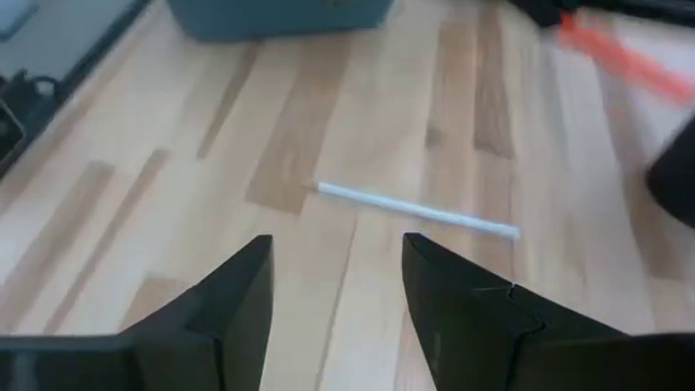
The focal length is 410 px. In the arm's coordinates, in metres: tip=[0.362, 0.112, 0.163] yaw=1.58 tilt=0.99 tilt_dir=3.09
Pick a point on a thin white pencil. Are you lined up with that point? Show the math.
Thin white pencil: pixel (327, 188)
Where the gripper would land, going straight down: (289, 376)
Gap right in the picture ~ 0.028 m
Gap up in the picture ~ 0.141 m
Picture right, in the arm's axes = (cos(yaw), sin(yaw)) = (cos(1.58), sin(1.58)) = (-0.009, 1.000)
Picture up, in the arm's axes = (-sin(yaw), cos(yaw)) = (-1.000, -0.009)
Move = gap right * picture right + gap up * picture up = 0.028 * (-0.009, 1.000) + 0.141 * (-1.000, -0.009) = (-0.141, 0.027) m
Goal = tip + move = (0.362, 0.112) + (-0.141, 0.027) = (0.221, 0.139) m
Length of the move = sqrt((-0.141)**2 + 0.027**2) = 0.144 m
Lined up (within 0.02 m)? 0.144 >= 0.02, so no
